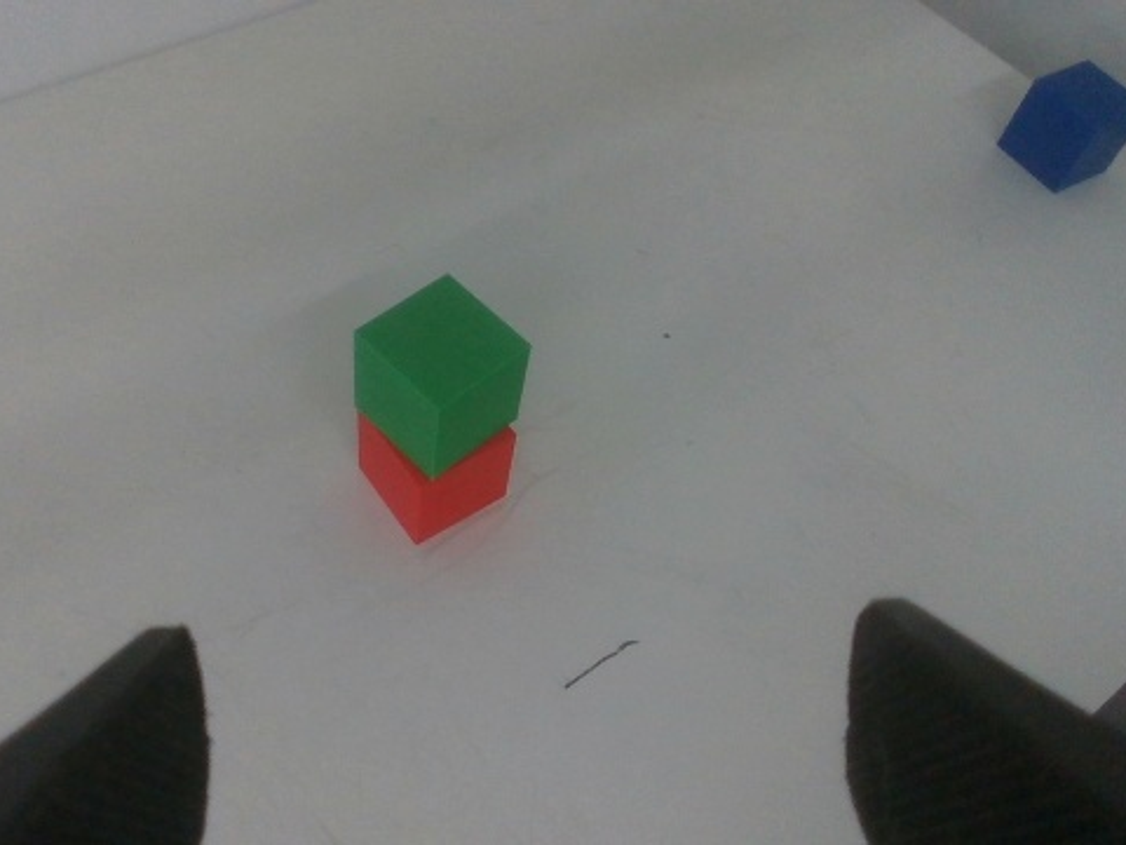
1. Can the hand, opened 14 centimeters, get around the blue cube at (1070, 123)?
yes
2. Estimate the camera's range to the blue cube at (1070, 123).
roughly 628 millimeters
